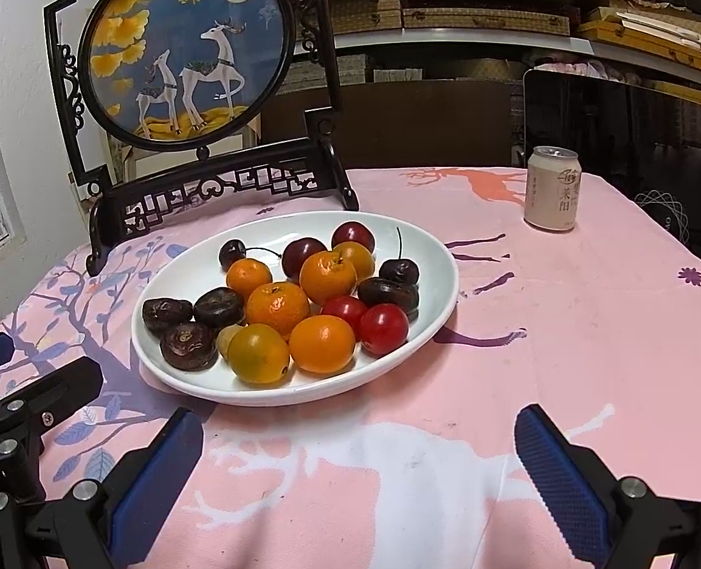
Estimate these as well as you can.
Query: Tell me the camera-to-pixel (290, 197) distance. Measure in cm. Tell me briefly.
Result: It's roughly 55.2 cm from the lens.
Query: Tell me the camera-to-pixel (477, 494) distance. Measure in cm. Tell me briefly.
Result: It's roughly 15.3 cm from the lens.
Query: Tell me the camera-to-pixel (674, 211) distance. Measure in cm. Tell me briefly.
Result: It's roughly 86.4 cm from the lens.
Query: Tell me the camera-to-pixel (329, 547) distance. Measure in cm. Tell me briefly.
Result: It's roughly 14.1 cm from the lens.
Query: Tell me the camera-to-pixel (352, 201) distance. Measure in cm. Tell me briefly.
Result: It's roughly 48.4 cm from the lens.
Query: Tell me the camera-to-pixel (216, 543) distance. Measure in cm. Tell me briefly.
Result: It's roughly 14.3 cm from the lens.
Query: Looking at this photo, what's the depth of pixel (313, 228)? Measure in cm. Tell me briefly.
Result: 38.9 cm or so.
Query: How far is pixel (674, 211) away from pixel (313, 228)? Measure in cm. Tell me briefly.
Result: My estimate is 120.9 cm.
